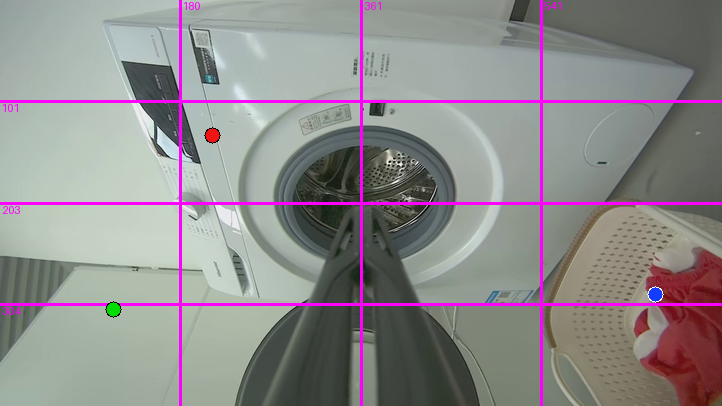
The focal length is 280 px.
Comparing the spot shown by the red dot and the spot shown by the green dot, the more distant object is the spot shown by the green dot.
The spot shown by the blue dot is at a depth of 37 centimetres.
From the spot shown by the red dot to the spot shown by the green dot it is 174 centimetres.
